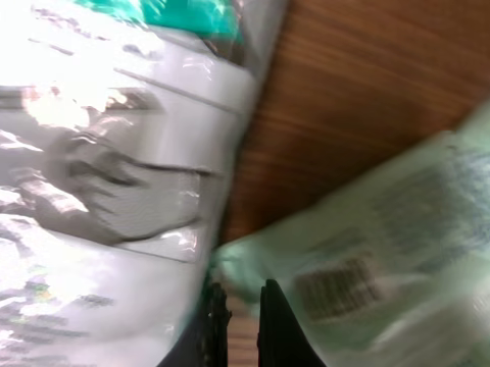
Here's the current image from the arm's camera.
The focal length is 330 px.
Which edge of the image, left or right, should be trimmed inward to remove the barcode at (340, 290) while keeping the package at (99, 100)?
A) right B) left

A

When painting this scene from back to front, would the barcode be painted before the package?
A) yes B) no

A

Tap the barcode on its side farthest from the package. Does it scoot right or left as the camera sees it?
A) left B) right

A

